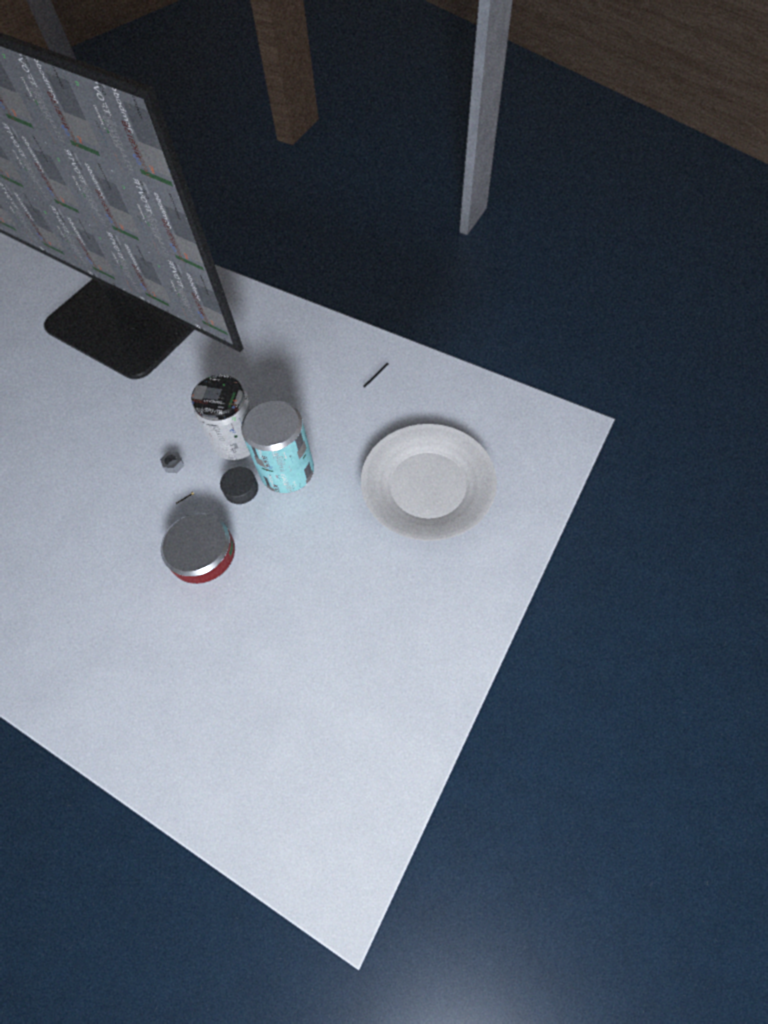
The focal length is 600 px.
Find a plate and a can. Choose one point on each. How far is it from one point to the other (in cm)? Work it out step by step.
Plate: at (428, 482), depth ≈ 79.2 cm
Can: at (278, 446), depth ≈ 70.2 cm
Offset across the image ≈ 18.7 cm
Depth offset = 79.2 − 70.2 = 9.0 cm
Distance = √(offset across the image² + depth offset²) = √(18.7² + 9.0²) = 20.8 cm
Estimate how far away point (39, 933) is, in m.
1.366
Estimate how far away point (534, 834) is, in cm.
142.0
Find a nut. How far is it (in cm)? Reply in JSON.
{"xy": [170, 458], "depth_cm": 82.4}
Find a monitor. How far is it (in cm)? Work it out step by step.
Pixel: (105, 209)
Opposite edges: (37, 46), (150, 372)
Apparent size = √((150 − 37)² + (372 − 46)²) = 345 px
Real size ≈ 40.6 cm
Distance = focal length × real size ÷ apparent size = 600 × 40.6 ÷ 345 = 70.6 cm
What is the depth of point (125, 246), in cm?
75.8
